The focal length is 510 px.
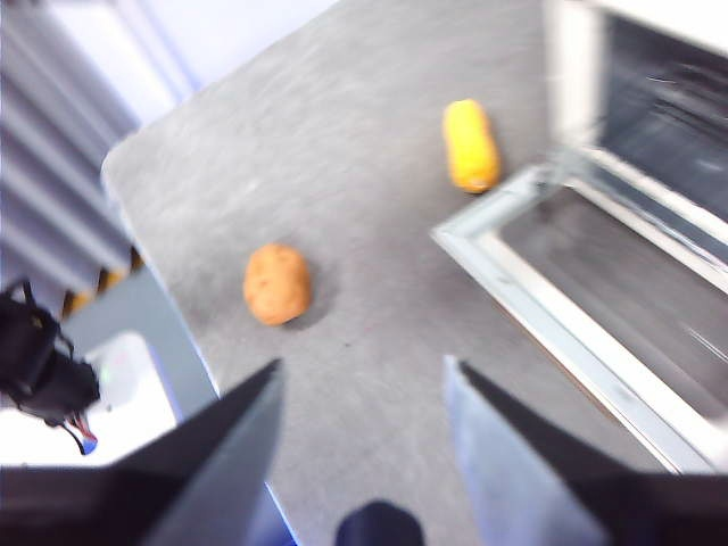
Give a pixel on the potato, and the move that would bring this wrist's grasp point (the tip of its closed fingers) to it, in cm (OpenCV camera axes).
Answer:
(275, 283), offset (-9.1, -1.4, 34.7)

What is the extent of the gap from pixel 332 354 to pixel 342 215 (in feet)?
0.561

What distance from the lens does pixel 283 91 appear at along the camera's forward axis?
29.45 inches

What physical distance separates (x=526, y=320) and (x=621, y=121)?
213 mm

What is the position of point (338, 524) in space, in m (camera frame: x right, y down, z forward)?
(-0.027, 0.196, 0.398)

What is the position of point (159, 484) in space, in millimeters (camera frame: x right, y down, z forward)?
(-27, 27, 66)

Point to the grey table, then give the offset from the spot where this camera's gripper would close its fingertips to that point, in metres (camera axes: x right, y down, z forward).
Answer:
(364,205), offset (-0.010, -0.101, 0.444)

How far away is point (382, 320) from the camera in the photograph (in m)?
0.489

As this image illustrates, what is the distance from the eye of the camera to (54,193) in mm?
1550

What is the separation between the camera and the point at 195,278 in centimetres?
58.4

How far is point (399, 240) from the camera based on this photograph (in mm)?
538

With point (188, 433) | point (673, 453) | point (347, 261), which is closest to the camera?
point (188, 433)

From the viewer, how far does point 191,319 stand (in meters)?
0.552

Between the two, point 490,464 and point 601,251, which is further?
point 601,251

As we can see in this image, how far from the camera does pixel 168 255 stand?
2.023 feet

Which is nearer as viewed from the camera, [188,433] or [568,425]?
[188,433]

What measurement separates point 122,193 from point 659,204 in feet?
2.141

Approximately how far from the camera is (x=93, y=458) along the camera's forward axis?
486 millimetres

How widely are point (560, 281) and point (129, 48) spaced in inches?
48.15
